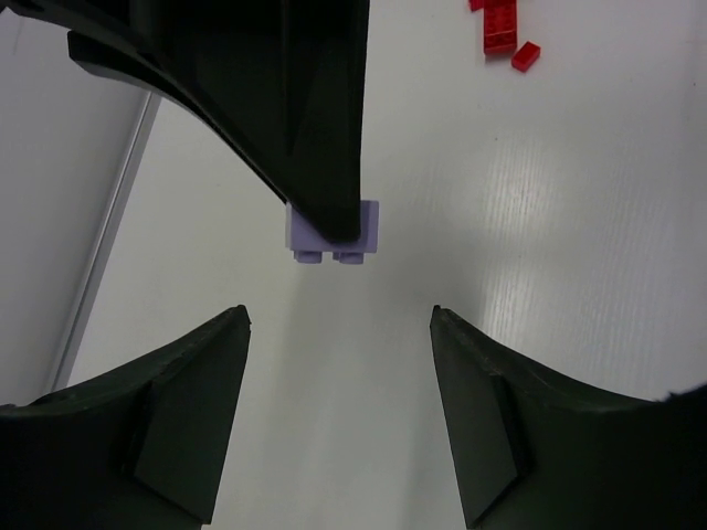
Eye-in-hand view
Drawing a vertical line through the red lego at (526,55), how many of the pale purple lego at (307,245) and the red lego at (526,55) lie strictly to its left in the picture: none or one?
one
Scanning the photo from top to bottom, which of the pale purple lego at (307,245) or the red lego at (526,55) would you reach first?
the red lego
To slide the red lego at (526,55) toward the pale purple lego at (307,245), which way should I push it, left or right, from the camera's view?
left
